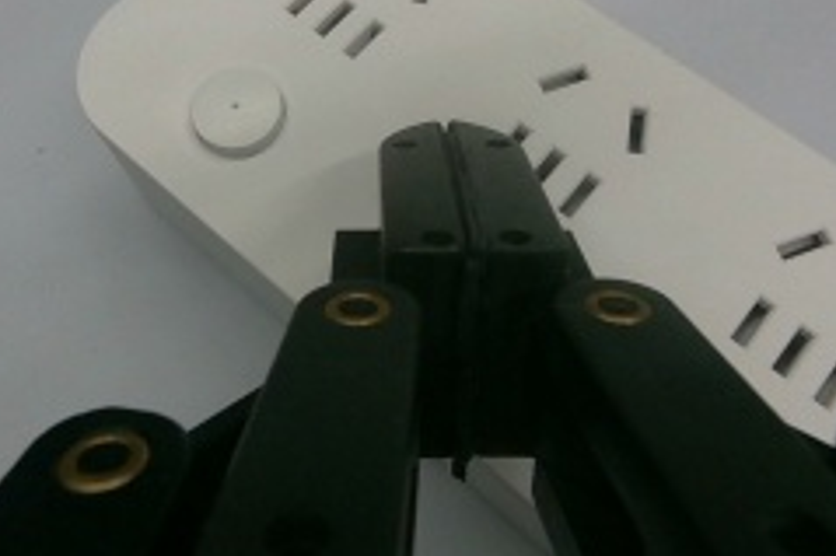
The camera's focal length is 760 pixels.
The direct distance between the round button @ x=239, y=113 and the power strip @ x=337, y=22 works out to 0.023 meters.
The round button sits 0.115 meters from the camera.
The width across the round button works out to 0.014 meters.
